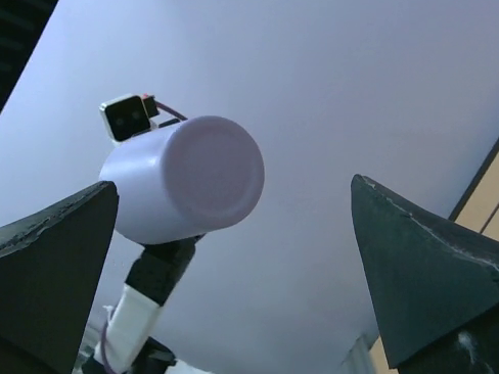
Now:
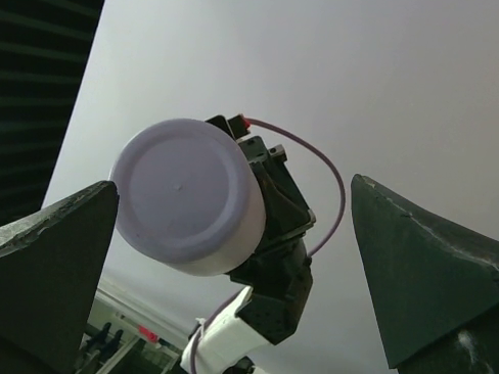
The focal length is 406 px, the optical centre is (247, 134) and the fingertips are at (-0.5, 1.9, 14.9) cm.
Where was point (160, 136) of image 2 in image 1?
[206, 128]
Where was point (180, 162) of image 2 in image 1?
[219, 150]
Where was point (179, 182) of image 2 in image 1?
[217, 169]
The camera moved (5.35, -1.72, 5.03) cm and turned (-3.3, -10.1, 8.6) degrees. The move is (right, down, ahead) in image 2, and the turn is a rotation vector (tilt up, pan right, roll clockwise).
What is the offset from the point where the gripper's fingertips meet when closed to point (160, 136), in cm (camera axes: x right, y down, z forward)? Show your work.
In image 1: (206, 128)
Lens distortion: small
Without the rotation = (206, 128) rotated by (3.3, 10.1, -8.6) degrees = (275, 105)
Shift in x = 275 − 160 = 115 px
Pixels from centre = 275 − 247 = 28 px
Depth = (focal length × move right − pixels from centre × move ahead) ÷ shift = (406 × 5.35 − 28 × 5.03) ÷ 115 = (2172.1 − 140.84) ÷ 115 = 2031.26 ÷ 115 = 17.7 cm
Right of the camera = (x − centre x) × depth ÷ focal length = (160 − 247) × 17.7 ÷ 406 = -3.8 cm
Down from the camera = (y − centre y) × depth ÷ focal length = (136 − 134) × 17.7 ÷ 406 = 0.1 cm
From the fingertips = (right, down, depth) − fingertips = (-3.8, 0.1, 17.7) − (-0.5, 1.9, 14.9) = (-3.3, -1.8, 2.8) cm
Between the fingers? no
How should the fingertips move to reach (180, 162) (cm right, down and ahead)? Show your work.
In image 1: (219, 150)
Lens distortion: small
Without the rotation = (219, 150) rotated by (3.3, 10.1, -8.6) degrees = (291, 125)
Shift in x = 291 − 180 = 111 px
Pixels from centre = 291 − 247 = 44 px
Depth = (focal length × move right − pixels from centre × move ahead) ÷ shift = (406 × 5.35 − 44 × 5.03) ÷ 111 = (2172.1 − 221.32) ÷ 111 = 1950.78 ÷ 111 = 17.6 cm
Right of the camera = (x − centre x) × depth ÷ focal length = (180 − 247) × 17.6 ÷ 406 = -2.9 cm
Down from the camera = (y − centre y) × depth ÷ focal length = (162 − 134) × 17.6 ÷ 406 = 1.2 cm
From the fingertips = (right, down, depth) − fingertips = (-2.9, 1.2, 17.6) − (-0.5, 1.9, 14.9) = (-2.4, -0.7, 2.7) cm
Between the fingers? no
